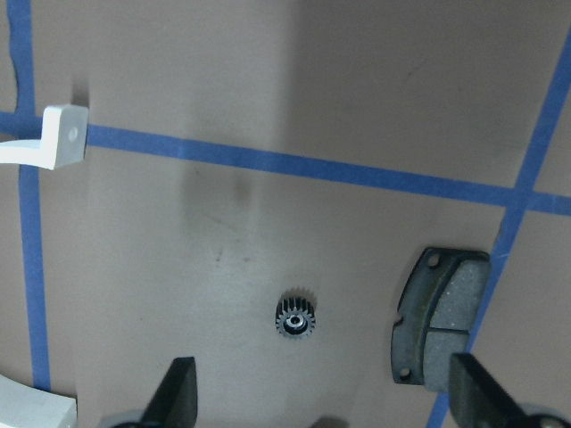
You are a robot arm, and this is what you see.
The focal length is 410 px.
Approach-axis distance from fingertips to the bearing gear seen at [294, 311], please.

roughly 2.3 inches

